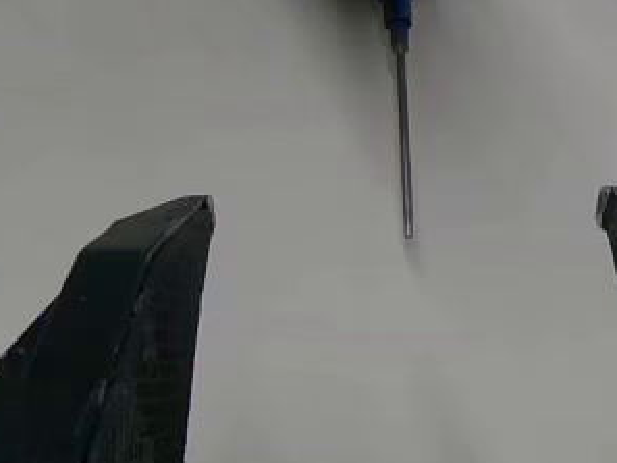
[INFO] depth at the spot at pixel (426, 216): 0.269 metres
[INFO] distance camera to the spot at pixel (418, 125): 0.285 metres
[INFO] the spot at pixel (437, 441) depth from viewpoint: 0.231 metres
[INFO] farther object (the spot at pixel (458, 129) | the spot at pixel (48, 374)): The spot at pixel (458, 129)
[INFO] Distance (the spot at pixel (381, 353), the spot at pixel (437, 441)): 0.029 metres
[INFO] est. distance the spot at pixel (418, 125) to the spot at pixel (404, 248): 0.049 metres
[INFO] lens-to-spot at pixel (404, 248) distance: 0.262 metres
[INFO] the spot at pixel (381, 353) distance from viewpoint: 0.243 metres
